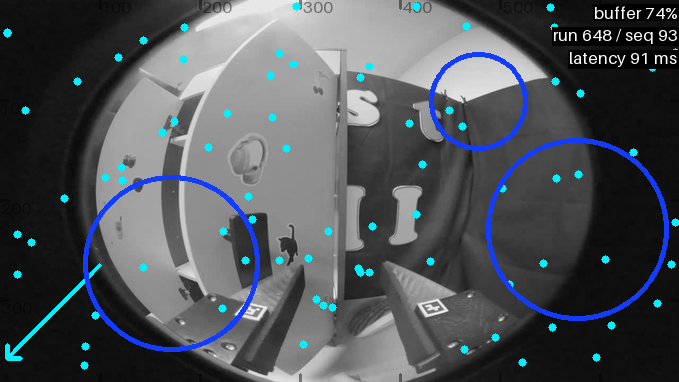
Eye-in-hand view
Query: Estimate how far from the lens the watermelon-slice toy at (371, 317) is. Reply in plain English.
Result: The watermelon-slice toy at (371, 317) sits about 45.7 centimeters away.
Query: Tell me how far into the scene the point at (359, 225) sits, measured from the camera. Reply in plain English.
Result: About 70.2 centimeters.
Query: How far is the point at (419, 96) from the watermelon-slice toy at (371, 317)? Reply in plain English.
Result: About 120.4 centimeters.
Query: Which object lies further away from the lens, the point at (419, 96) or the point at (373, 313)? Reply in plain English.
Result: Farther: the point at (419, 96)
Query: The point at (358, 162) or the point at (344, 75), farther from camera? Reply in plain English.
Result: The point at (358, 162) is farther.
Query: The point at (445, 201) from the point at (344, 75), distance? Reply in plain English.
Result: That's roughly 77.3 centimeters.
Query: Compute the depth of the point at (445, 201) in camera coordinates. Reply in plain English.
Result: 74.8 centimeters, roughly.
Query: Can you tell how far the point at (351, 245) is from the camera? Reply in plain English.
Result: Around 70.6 centimeters.
